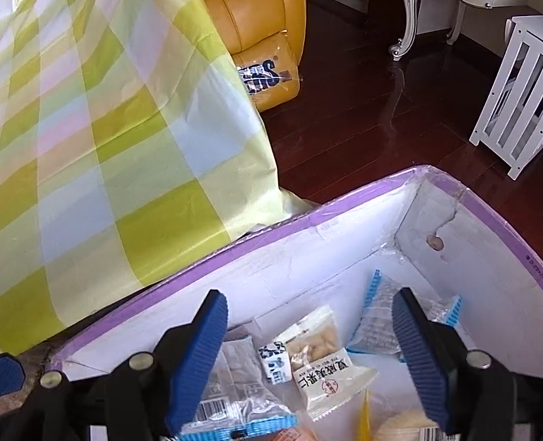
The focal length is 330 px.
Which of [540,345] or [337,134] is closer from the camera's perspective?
[540,345]

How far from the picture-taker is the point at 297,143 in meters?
1.043

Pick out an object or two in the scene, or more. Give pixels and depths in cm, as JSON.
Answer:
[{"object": "white box", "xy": [312, 258], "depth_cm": 24.8}, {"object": "yellow-green check cloth", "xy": [60, 140], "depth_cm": 23.2}, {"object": "small blue-and-white packet", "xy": [273, 361], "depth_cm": 23.3}, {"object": "peanut packet", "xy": [326, 368], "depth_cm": 23.6}, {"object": "white stool", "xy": [533, 86], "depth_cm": 66.7}]

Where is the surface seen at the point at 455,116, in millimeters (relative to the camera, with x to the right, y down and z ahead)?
(692, -400, 1082)

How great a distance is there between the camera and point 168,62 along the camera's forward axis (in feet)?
0.714

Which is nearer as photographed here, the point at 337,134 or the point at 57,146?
the point at 57,146

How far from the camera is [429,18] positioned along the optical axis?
1.229 meters

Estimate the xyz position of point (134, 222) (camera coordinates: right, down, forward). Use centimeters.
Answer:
(-8.0, 0.1, 18.2)

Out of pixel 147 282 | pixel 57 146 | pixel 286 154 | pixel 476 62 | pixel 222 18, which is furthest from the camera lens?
pixel 476 62

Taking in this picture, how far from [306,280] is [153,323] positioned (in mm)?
131

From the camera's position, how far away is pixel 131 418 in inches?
2.27

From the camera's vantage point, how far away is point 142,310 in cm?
18.9

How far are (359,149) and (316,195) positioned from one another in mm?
233

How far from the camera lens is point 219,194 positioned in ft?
0.614

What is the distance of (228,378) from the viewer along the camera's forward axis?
0.211m

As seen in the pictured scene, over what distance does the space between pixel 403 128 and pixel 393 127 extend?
0.131 ft

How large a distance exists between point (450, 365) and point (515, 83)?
1.015m

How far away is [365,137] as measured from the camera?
1.042 meters
